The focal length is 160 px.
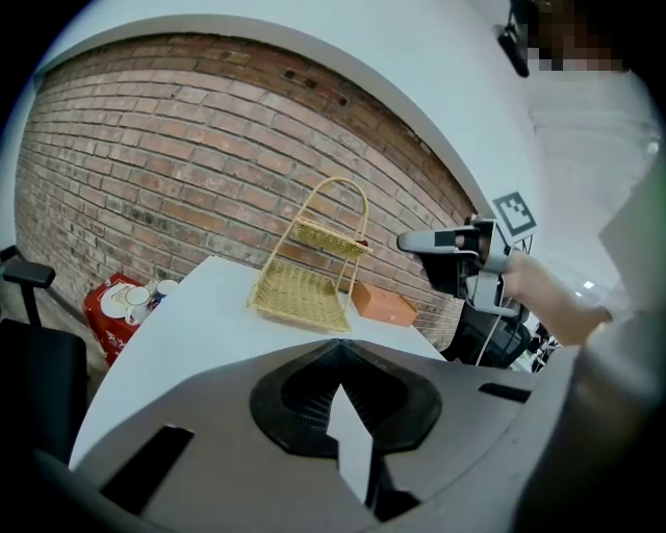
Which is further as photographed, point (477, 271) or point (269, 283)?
point (269, 283)

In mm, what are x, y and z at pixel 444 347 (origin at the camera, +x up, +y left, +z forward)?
(-856, -1127, 1324)

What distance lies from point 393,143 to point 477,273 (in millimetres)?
546

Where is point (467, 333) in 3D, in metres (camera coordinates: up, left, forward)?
(-0.437, -0.833, 0.772)

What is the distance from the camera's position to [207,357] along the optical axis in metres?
0.17

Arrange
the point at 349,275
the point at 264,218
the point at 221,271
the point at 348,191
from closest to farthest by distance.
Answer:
1. the point at 221,271
2. the point at 264,218
3. the point at 348,191
4. the point at 349,275

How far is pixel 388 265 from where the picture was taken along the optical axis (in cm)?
66.4

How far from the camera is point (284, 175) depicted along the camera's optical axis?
419 mm

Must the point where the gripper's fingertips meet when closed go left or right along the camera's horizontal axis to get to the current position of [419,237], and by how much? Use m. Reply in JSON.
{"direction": "right", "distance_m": 0.105}

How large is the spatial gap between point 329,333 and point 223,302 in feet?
0.84

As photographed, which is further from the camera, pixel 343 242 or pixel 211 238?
pixel 211 238

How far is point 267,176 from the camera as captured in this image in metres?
0.41

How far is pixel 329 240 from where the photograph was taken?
290 millimetres

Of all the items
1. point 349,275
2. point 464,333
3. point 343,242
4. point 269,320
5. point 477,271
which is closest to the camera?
point 477,271

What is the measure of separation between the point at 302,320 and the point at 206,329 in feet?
0.58

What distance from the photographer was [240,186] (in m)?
0.39

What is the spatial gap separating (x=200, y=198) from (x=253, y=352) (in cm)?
45.6

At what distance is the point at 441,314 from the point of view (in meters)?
1.01

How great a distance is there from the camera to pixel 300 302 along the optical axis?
0.40 meters

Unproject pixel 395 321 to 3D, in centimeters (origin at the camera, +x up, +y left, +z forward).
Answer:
(-21.4, -22.6, 55.3)

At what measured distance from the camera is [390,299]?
1.989ft

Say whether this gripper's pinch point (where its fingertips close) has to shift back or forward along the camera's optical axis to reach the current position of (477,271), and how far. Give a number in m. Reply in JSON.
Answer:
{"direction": "forward", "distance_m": 0.062}

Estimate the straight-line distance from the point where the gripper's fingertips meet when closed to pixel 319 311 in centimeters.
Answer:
30.6

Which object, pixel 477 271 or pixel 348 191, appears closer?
pixel 477 271

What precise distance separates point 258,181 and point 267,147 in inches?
4.18

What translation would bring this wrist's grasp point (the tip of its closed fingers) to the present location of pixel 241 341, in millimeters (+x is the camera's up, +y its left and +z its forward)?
(-82, 173, 124)

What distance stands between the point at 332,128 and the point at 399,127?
264 millimetres
